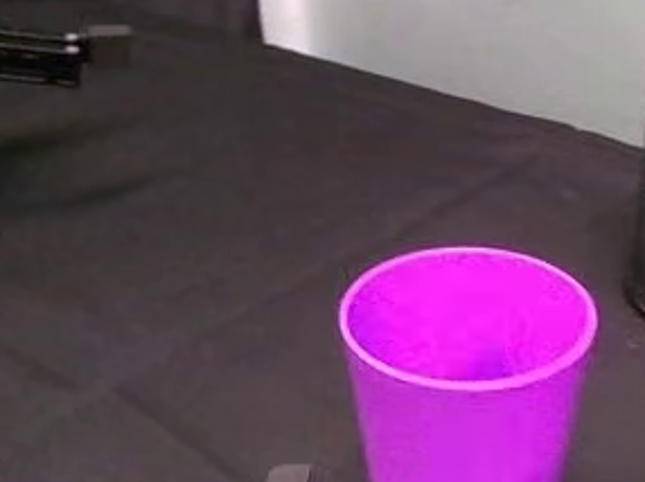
Pixel 136,311 appears at a camera distance of 38.3 cm.
The picture puts pixel 276,152 at a depth of 53.3 cm.
Straight-line distance, pixel 46,442 to pixel 136,311: 8.2 cm.
Pixel 219,79 sits deeper in the scene than pixel 46,442, by 34.7 cm.
